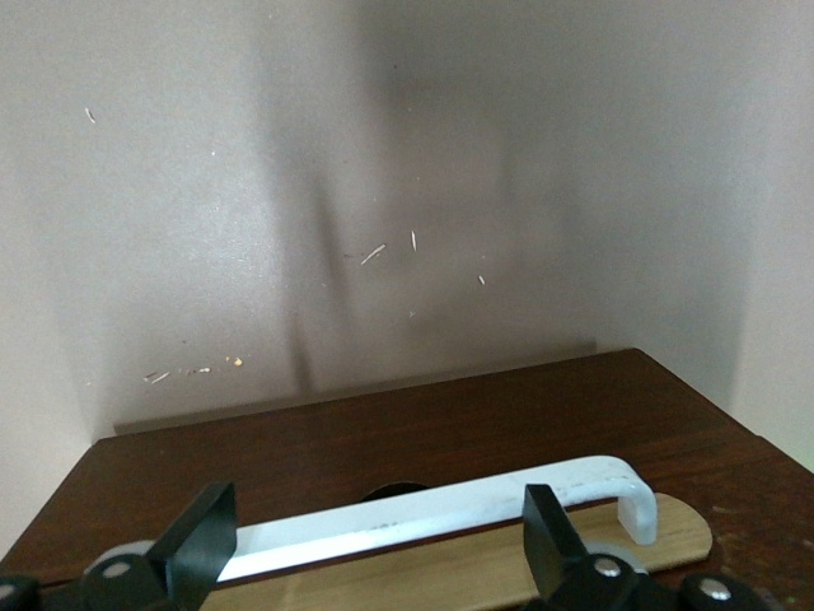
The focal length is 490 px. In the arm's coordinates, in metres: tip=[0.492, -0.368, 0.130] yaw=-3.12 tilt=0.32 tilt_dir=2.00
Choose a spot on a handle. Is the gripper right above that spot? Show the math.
Handle: at (433, 509)
Where the gripper would land: (380, 497)
Gap right in the picture ≈ 0.016 m
Gap up in the picture ≈ 0.002 m
Picture right, in the arm's axes = (cos(yaw), sin(yaw)) = (cos(-3.12), sin(-3.12)) = (-1.000, -0.022)
Picture up, in the arm's axes = (-sin(yaw), cos(yaw)) = (0.022, -1.000)
Move = gap right * picture right + gap up * picture up = 0.016 * (-1.000, -0.022) + 0.002 * (0.022, -1.000) = (-0.016, -0.002) m
Goal = tip + move = (0.492, -0.368) + (-0.016, -0.002) = (0.476, -0.370) m
Distance to move = sqrt((-0.016)^2 + (-0.002)^2) = 0.016 m
Lined up (within 0.02 m)? 0.016 < 0.02, so yes
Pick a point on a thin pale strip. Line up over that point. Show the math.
Thin pale strip: at (509, 565)
Where the gripper would land: (380, 497)
Gap right in the picture ≈ 0.042 m
Gap up in the picture ≈ -0.027 m
Picture right, in the arm's axes = (cos(yaw), sin(yaw)) = (cos(-3.12), sin(-3.12)) = (-1.000, -0.022)
Picture up, in the arm's axes = (-sin(yaw), cos(yaw)) = (0.022, -1.000)
Move = gap right * picture right + gap up * picture up = 0.042 * (-1.000, -0.022) + (-0.027) * (0.022, -1.000) = (-0.043, 0.026) m
Goal = tip + move = (0.492, -0.368) + (-0.043, 0.026) = (0.449, -0.342) m
Distance to move = sqrt((-0.043)^2 + 0.026^2) = 0.050 m
Lined up before the move (within 0.02 m)? 0.050 >= 0.02, so no
